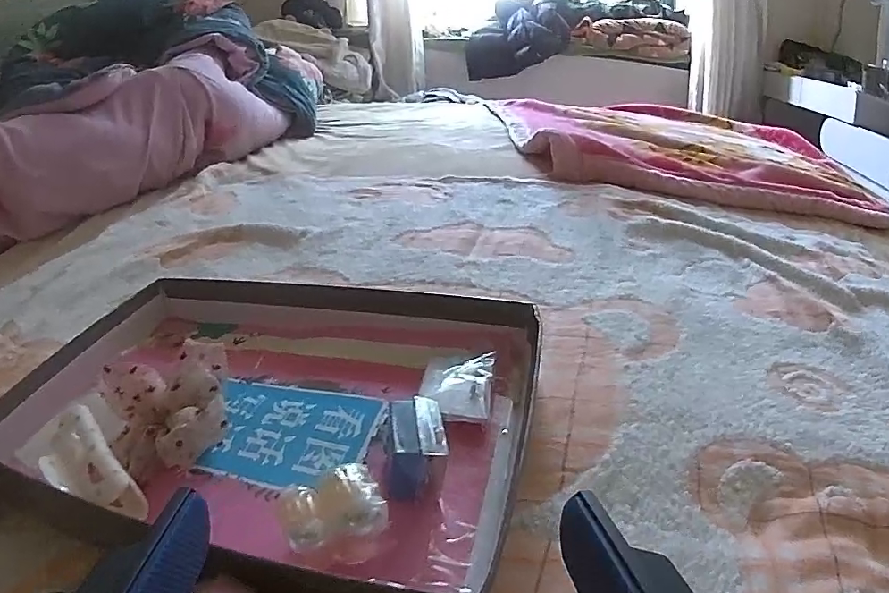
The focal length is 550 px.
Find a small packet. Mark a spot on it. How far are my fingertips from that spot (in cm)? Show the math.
Where the fingertips would meet: pixel (388, 508), depth ≈ 12.9 cm
Small packet: pixel (461, 385), depth ≈ 31.0 cm
Forward = object depth − fingertip depth = 31.0 − 12.9 = 18.1 cm
Right of the fingertips ≈ 4.3 cm
Down from the fingertips ≈ -2.1 cm
Straight-line distance = √(forward² + right² + down²) = √(18.1² + 4.3² + (-2.1)²) = 18.7 cm
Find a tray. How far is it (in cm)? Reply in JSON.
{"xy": [356, 340], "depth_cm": 38.7}
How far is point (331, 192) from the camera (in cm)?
73.1
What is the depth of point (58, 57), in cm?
98.3
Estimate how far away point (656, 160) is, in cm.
74.0
